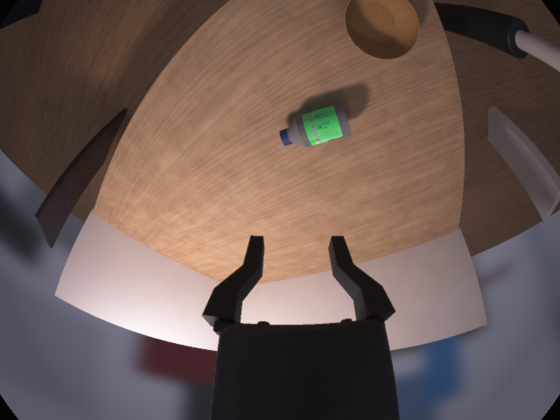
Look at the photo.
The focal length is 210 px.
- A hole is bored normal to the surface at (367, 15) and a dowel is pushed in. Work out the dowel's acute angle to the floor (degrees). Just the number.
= 90
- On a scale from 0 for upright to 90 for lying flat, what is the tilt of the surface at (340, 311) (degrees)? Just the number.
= 0
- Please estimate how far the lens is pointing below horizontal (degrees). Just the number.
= 38
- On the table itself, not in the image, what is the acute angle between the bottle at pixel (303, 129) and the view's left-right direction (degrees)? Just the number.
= 24
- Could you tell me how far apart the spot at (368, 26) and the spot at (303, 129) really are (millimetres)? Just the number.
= 205
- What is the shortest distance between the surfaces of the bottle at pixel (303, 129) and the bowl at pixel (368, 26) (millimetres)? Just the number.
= 96
